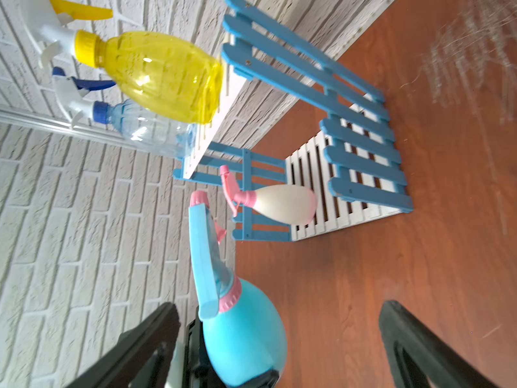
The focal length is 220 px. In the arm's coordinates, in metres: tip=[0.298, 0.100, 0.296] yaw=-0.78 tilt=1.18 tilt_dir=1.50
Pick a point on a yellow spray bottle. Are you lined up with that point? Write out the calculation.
Yellow spray bottle: at (157, 66)
Spot straight below the gripper: (501, 288)
Error right in the picture ~ -0.142 m
Error up in the picture ~ 0.211 m
Picture right, in the arm's axes = (cos(yaw), sin(yaw)) = (cos(-0.78), sin(-0.78)) = (0.711, -0.703)
Picture up, in the arm's axes = (-sin(yaw), cos(yaw)) = (0.703, 0.711)
Move = error right * picture right + error up * picture up = -0.142 * (0.711, -0.703) + 0.211 * (0.703, 0.711) = (0.047, 0.250) m
Goal = tip + move = (0.298, 0.100) + (0.047, 0.250) = (0.345, 0.350) m
Distance to move = sqrt(0.047**2 + 0.250**2) = 0.254 m
Lined up (within 0.02 m)? 0.254 >= 0.02, so no
